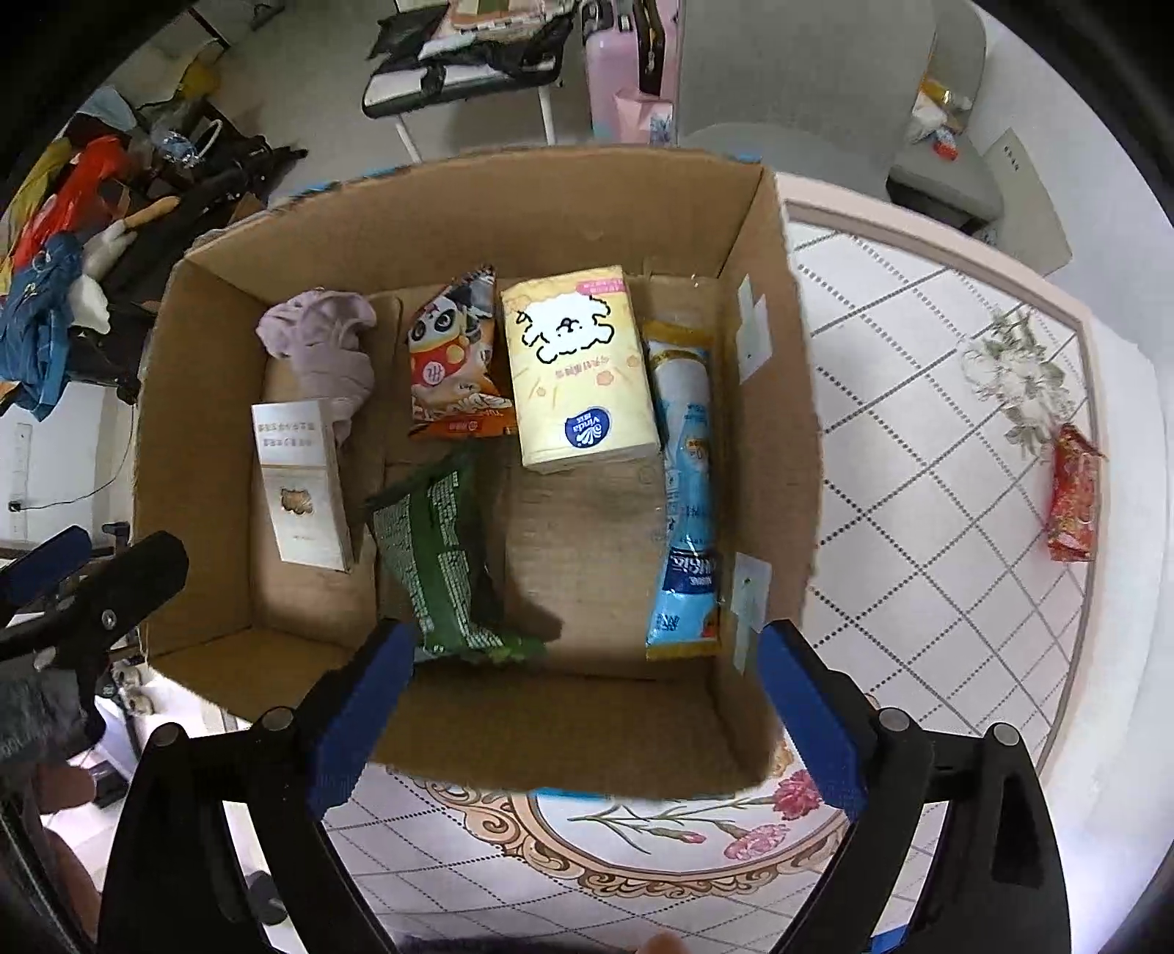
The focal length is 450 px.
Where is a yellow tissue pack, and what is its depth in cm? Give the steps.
Position in the image: (580, 368)
Opposite edges: (512, 379), (644, 359)
Apparent size = sqrt((644 - 512)^2 + (379 - 359)^2) = 134 px
Real size: about 6.4 cm
Distance from the camera = focal length * real size / apparent size = 450 * 6.4 / 134 = 21.5 cm
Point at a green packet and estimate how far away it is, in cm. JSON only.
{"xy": [441, 558], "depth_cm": 21.3}
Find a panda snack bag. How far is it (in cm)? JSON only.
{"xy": [456, 360], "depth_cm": 21.7}
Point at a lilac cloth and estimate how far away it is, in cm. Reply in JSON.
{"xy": [323, 346], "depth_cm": 22.6}
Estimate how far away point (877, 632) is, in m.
0.246
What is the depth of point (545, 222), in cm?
20.5
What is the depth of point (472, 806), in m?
0.268
